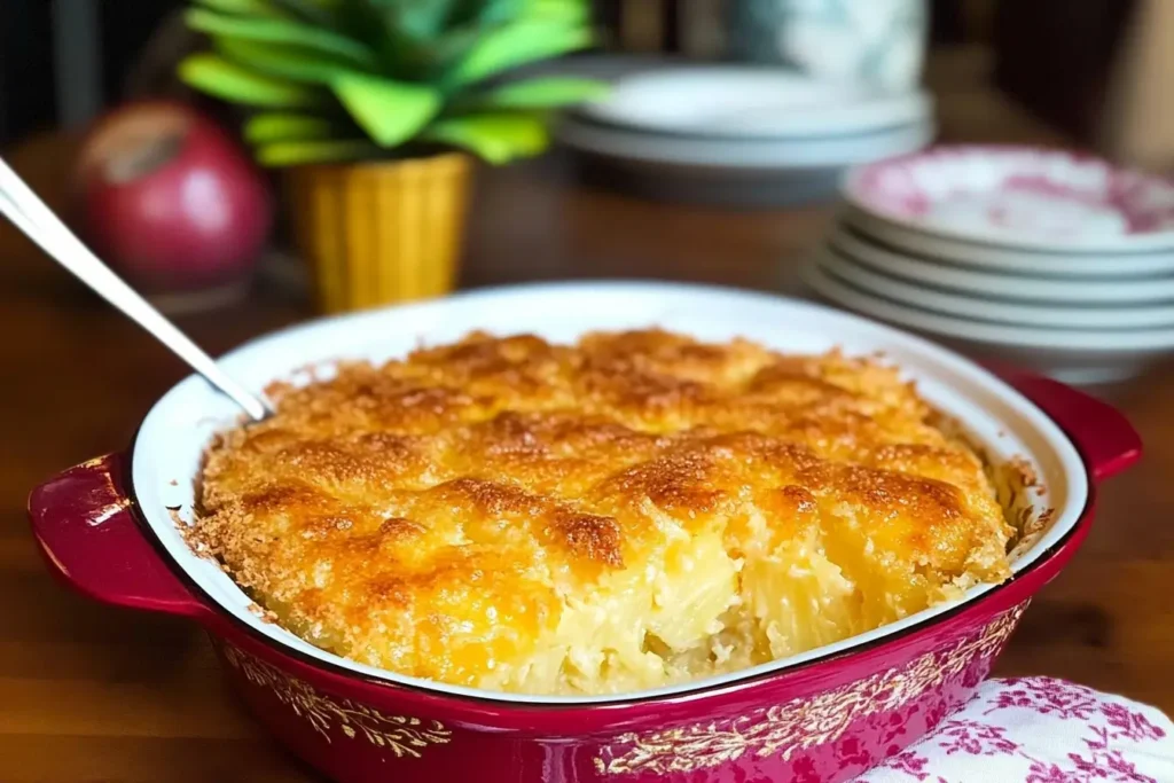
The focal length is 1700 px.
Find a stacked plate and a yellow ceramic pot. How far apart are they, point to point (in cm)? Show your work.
Stacked plate: pixel (743, 132), depth ≈ 99.7 cm
Yellow ceramic pot: pixel (381, 228), depth ≈ 79.3 cm
Offset in the image plane ≈ 20.3 cm
Depth offset = 99.7 − 79.3 = 20.4 cm
Straight-line distance = √(offset in the image plane² + depth offset²) = √(20.3² + 20.4²) = 28.8 cm
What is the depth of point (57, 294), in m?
0.86
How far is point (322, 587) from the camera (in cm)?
55.0
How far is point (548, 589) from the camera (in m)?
0.55
